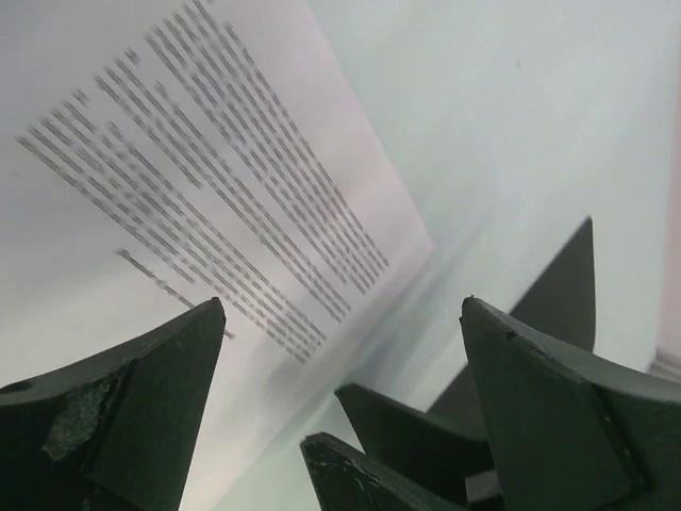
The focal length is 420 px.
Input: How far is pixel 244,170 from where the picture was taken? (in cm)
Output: About 18 centimeters from the camera.
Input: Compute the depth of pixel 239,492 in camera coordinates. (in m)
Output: 0.24 meters, roughly.
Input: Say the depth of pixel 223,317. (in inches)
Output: Its depth is about 6 inches.
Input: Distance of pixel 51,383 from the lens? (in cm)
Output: Looks like 8 centimeters.
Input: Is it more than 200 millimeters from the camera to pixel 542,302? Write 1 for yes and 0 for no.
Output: 1
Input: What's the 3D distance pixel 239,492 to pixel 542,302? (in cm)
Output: It's about 32 centimeters.
